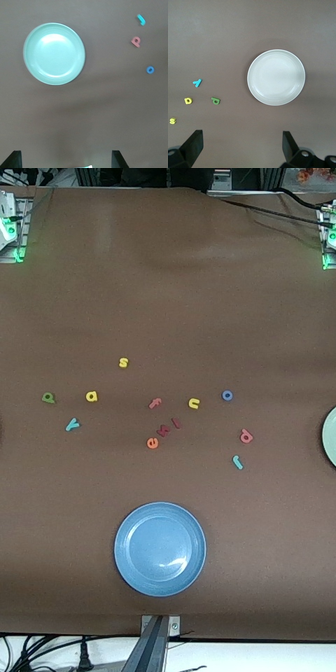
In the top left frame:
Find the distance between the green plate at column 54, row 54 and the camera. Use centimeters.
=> 51.0 cm
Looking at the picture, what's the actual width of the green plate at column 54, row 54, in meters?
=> 0.201 m
